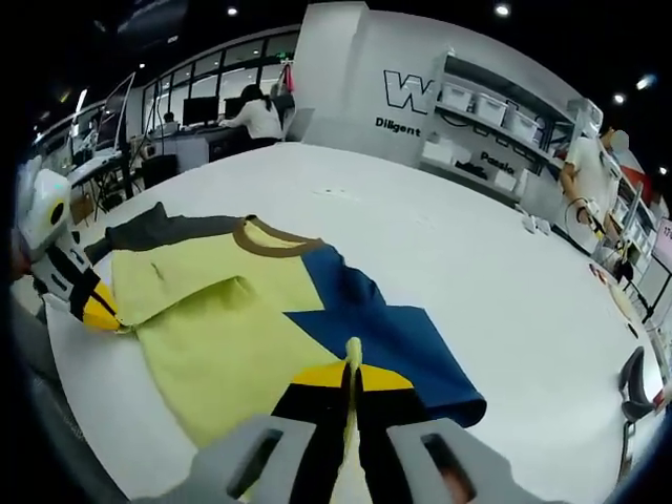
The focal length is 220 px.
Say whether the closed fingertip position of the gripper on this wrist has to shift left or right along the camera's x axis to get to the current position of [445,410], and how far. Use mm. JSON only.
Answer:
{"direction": "right", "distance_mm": 64}

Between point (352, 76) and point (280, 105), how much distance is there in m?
0.89

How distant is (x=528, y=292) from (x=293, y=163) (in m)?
0.71

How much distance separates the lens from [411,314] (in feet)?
0.64

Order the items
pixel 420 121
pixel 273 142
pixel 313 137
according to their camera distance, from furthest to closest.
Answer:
pixel 420 121, pixel 273 142, pixel 313 137

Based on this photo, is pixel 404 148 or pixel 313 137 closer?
pixel 313 137

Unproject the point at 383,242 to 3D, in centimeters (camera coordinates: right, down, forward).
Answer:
(5.6, -3.2, 34.3)

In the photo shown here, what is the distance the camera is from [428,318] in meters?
0.20

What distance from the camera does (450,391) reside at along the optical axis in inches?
5.60

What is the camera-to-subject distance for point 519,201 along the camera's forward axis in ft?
5.20

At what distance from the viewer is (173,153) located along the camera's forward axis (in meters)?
1.63

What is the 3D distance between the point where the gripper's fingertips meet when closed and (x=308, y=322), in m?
0.08

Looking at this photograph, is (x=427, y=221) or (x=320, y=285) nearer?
(x=320, y=285)

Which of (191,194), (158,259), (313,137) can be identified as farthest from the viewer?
(313,137)

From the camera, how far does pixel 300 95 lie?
201.3 cm

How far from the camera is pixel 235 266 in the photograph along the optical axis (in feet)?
0.79

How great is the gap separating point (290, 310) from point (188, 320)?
10.6 centimetres

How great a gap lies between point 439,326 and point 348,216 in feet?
0.81

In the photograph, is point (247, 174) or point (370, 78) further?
point (370, 78)

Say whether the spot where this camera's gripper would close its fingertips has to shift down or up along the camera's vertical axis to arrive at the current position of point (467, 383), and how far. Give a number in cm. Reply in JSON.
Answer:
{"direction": "down", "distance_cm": 4.7}

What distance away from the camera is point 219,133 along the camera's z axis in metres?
1.58

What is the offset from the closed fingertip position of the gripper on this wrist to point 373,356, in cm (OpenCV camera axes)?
(0.9, 2.1, 4.0)

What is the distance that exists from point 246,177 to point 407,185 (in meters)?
0.47

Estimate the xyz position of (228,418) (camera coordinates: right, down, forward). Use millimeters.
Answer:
(-87, 113, 114)

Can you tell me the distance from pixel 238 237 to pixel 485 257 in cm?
42.7

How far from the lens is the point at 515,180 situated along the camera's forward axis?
5.399 feet

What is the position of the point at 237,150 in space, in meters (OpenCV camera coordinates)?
(-1.119, -1.138, 1.851)
